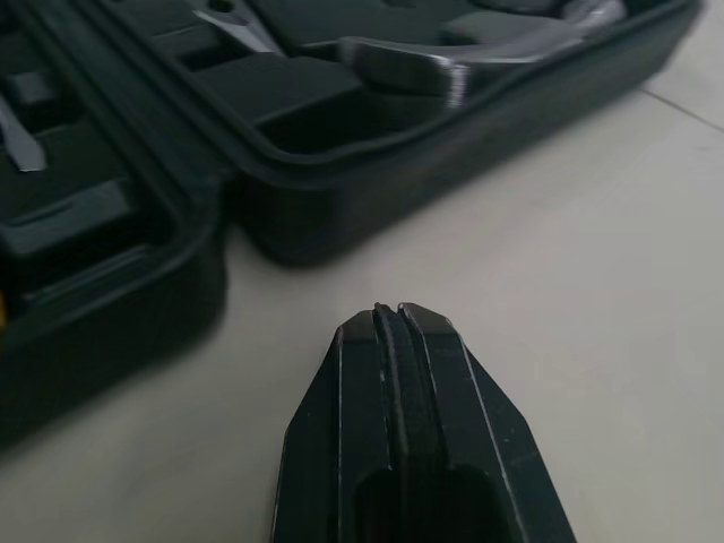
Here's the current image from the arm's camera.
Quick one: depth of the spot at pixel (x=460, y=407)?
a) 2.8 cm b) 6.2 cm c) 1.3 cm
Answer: b
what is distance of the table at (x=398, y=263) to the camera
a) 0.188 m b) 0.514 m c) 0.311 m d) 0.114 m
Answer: d
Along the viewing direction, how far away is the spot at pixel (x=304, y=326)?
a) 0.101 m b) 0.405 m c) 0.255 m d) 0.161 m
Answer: a
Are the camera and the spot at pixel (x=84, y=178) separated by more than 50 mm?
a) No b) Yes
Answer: b
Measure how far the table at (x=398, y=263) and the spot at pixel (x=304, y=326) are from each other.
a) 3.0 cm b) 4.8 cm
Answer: a
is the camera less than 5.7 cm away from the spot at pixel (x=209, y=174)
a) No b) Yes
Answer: a
